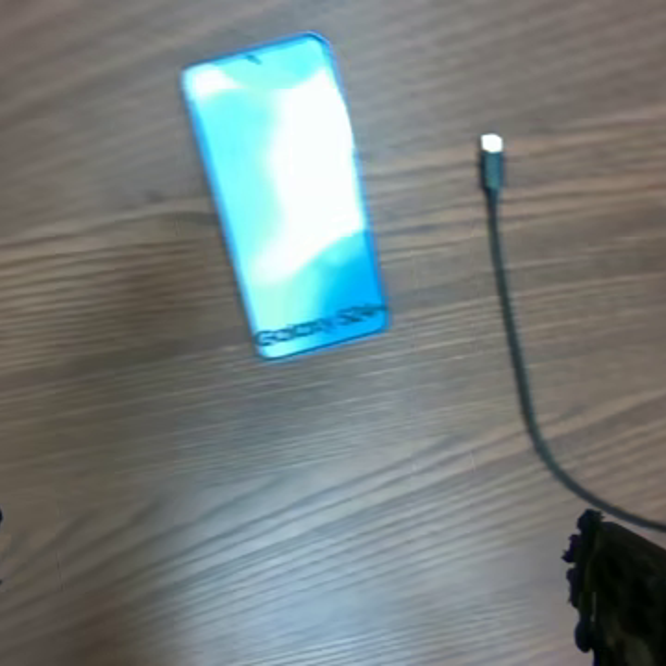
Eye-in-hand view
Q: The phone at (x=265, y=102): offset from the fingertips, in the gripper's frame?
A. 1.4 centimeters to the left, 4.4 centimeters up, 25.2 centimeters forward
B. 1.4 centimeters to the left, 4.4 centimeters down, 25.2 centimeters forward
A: A
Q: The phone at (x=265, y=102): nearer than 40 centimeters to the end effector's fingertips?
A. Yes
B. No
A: A
